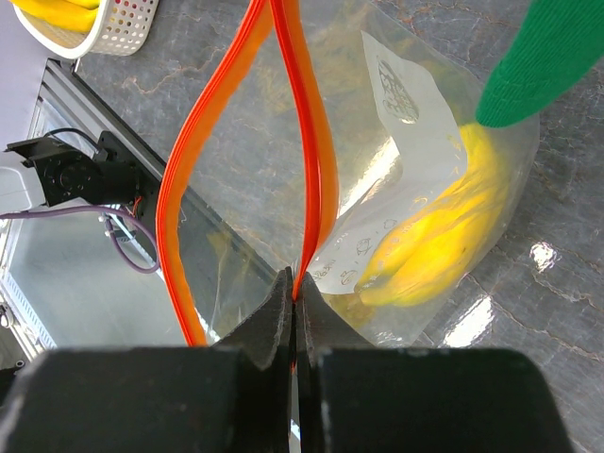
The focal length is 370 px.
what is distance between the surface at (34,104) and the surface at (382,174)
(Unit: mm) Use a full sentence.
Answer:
As the crow flies, the surface at (34,104) to the surface at (382,174) is 692 millimetres.
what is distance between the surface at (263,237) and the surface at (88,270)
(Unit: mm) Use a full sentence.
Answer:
As the crow flies, the surface at (263,237) to the surface at (88,270) is 395 millimetres.
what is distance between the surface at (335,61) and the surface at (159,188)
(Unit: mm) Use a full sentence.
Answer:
As the crow flies, the surface at (335,61) to the surface at (159,188) is 303 millimetres.
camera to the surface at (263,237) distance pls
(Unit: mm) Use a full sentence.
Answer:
In this image, the depth of the surface at (263,237) is roughly 451 millimetres.
